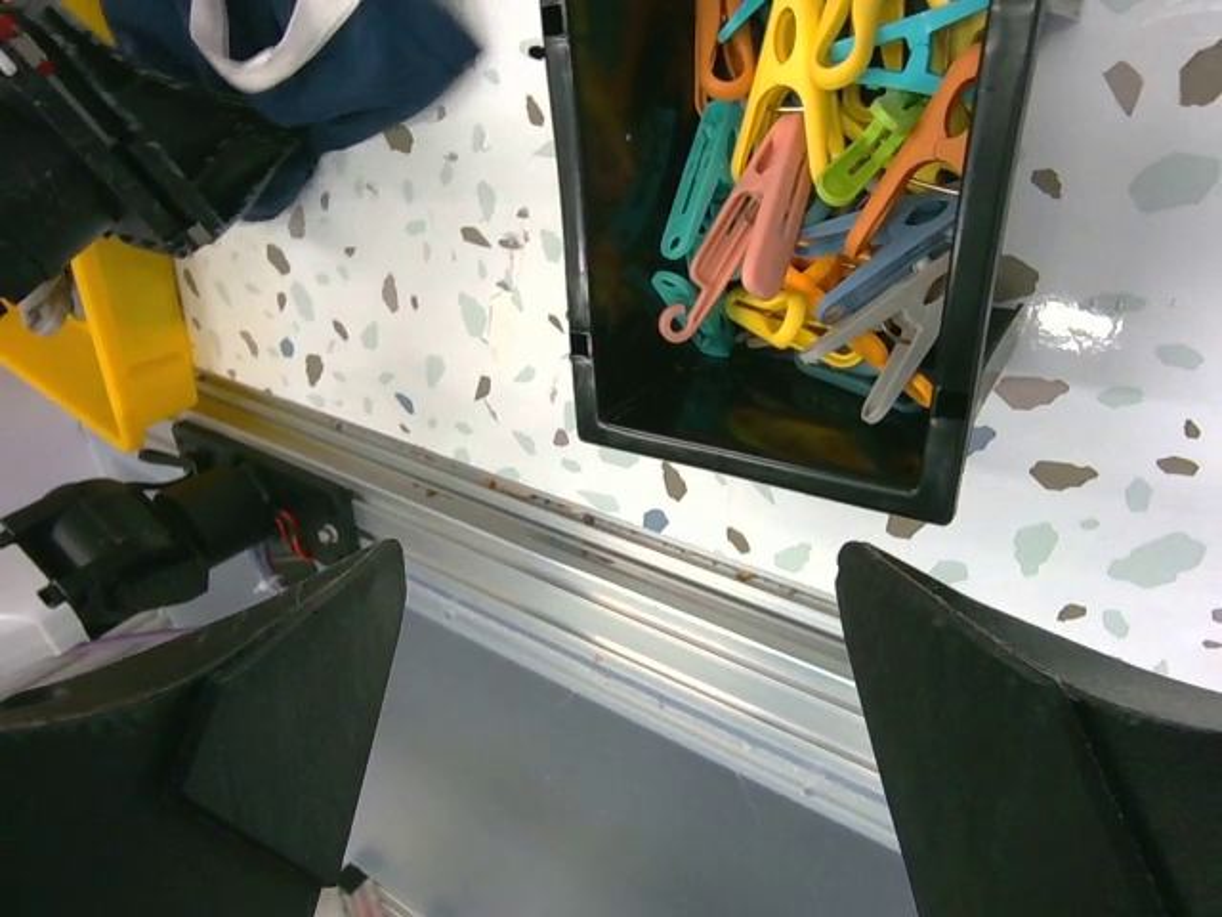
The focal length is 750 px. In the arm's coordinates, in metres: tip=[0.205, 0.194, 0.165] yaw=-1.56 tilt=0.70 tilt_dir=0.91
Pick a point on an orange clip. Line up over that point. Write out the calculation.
Orange clip: at (736, 56)
Going straight down, the gripper lands at: (843, 375)
Gap right in the image ≈ -0.044 m
Gap up in the image ≈ 0.094 m
Image right, in the arm's axes = (cos(yaw), sin(yaw)) = (cos(-1.56), sin(-1.56)) = (0.011, -1.000)
Image up, in the arm's axes = (-sin(yaw), cos(yaw)) = (1.000, 0.011)
Move = gap right × image right + gap up × image up = -0.044 × (0.011, -1.000) + 0.094 × (1.000, 0.011) = (0.094, 0.045) m
New position = tip + move = (0.205, 0.194) + (0.094, 0.045) = (0.299, 0.239) m
Distance to move = √(0.094² + 0.045²) = 0.104 m
Lined up before moving (within 0.02 m)? 0.104 ≥ 0.02, so no
